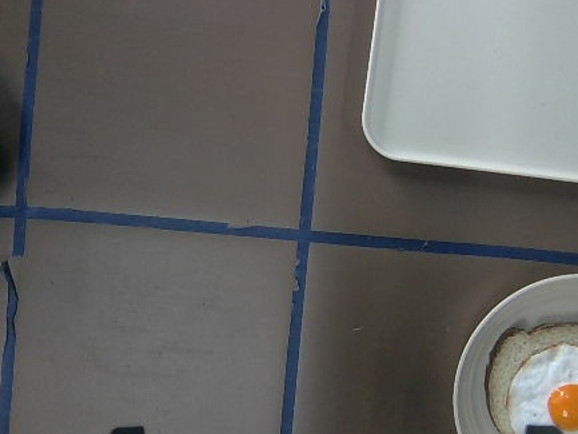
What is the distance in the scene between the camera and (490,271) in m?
0.513

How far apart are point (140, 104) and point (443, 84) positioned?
0.251m

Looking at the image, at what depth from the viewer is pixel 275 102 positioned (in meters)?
0.515

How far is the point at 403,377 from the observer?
51.6 centimetres

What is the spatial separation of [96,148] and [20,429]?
9.75 inches

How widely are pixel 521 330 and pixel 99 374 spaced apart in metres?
0.350

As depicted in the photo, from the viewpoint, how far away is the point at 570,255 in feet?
1.679

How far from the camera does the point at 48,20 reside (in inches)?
20.40

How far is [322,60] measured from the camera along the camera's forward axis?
1.685 ft

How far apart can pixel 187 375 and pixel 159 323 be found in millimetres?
50

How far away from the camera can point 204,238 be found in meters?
0.518

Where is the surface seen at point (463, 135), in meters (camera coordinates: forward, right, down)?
(0.510, 0.143, -0.067)

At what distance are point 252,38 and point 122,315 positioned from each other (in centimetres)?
25.7

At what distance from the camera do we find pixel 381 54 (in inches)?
20.06

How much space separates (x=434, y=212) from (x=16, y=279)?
1.167ft

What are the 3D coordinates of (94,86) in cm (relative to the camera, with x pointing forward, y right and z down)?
(51.8, -16.4, -11.0)

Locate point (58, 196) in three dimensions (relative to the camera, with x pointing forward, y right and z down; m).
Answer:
(0.520, -0.195, -0.017)

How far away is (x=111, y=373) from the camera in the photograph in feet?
1.710
